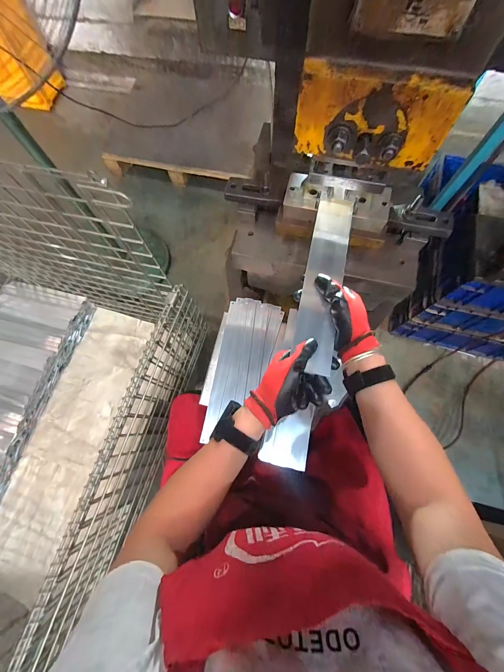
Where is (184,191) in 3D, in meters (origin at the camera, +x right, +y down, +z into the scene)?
(-0.336, -0.723, 1.373)

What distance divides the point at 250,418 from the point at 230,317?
327 mm

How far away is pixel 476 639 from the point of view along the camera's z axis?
196 millimetres

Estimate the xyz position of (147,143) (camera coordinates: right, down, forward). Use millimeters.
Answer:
(-490, -900, 1281)

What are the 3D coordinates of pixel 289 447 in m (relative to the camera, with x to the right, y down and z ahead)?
(0.073, 0.216, 0.530)

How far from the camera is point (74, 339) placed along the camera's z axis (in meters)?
1.053

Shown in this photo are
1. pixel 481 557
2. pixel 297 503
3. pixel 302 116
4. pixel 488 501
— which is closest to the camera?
pixel 481 557

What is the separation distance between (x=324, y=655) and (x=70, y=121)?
7.120 ft

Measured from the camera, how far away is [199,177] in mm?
1387

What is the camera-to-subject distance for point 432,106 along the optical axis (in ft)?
0.916

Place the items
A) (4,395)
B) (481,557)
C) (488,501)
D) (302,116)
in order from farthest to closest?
(4,395), (488,501), (302,116), (481,557)

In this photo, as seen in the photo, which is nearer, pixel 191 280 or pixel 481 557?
pixel 481 557

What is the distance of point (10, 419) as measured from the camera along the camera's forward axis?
4.069 ft

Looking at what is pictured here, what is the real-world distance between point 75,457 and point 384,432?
1.020 metres

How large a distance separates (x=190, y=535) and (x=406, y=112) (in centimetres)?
53.3

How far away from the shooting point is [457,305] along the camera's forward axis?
2.834 ft

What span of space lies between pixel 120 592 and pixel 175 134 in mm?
1545

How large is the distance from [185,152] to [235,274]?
0.925 metres

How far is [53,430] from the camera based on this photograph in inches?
38.31

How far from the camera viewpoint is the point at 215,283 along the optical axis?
1289 mm

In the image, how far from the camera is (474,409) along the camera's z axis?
1.107 meters

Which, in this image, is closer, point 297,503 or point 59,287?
point 297,503

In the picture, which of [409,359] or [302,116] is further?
[409,359]
